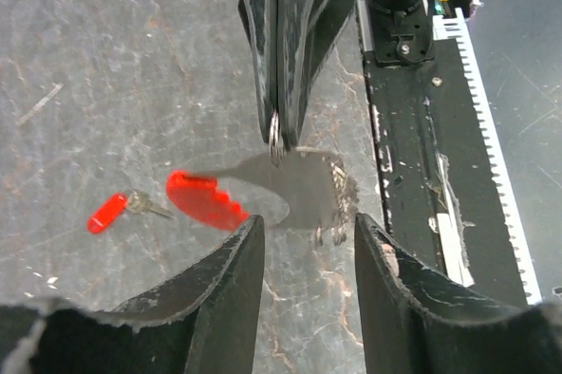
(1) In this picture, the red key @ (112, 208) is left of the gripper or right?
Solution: left
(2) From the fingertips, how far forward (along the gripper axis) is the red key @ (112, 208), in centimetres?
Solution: about 16.1 centimetres
